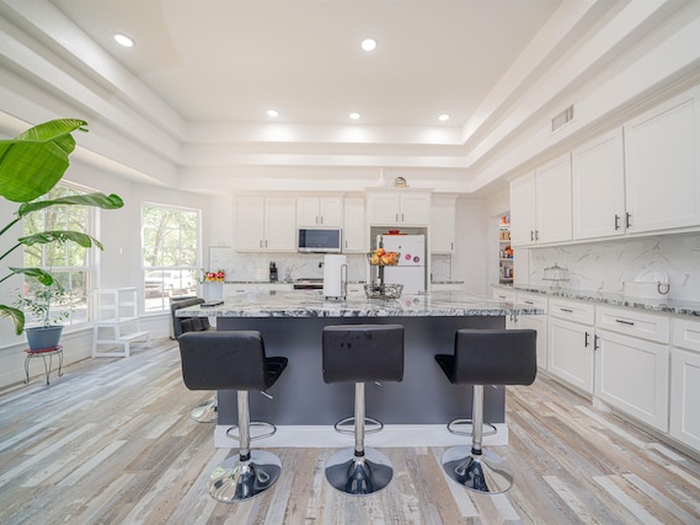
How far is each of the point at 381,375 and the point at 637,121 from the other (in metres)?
2.72

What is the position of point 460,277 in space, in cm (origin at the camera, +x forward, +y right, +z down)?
(526, 200, 26)

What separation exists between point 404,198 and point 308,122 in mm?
1810

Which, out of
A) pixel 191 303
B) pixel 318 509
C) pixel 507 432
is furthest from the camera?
pixel 191 303

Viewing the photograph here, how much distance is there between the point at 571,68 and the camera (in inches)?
95.4

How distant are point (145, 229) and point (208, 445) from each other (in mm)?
3955

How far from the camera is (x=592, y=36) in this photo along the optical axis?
219 centimetres

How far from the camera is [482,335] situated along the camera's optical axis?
1461 millimetres

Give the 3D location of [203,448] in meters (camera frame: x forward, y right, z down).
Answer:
(2.04, -0.95, 1.22)

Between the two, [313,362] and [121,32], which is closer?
[313,362]

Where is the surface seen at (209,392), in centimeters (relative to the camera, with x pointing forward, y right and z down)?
(292, -130, 123)

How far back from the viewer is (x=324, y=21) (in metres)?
2.56

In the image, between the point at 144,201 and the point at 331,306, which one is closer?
the point at 331,306

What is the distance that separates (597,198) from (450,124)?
237 cm

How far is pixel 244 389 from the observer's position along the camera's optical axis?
59.0 inches

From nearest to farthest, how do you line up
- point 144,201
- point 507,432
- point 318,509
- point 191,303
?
point 318,509 → point 507,432 → point 191,303 → point 144,201

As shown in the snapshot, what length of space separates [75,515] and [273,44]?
357cm

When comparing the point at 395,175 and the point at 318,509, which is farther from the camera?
the point at 395,175

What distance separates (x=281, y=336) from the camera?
1996 mm

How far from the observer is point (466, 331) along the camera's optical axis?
1.47m

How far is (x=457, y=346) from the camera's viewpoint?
1.49 meters

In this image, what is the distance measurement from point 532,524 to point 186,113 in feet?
17.5

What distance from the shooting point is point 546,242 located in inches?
128
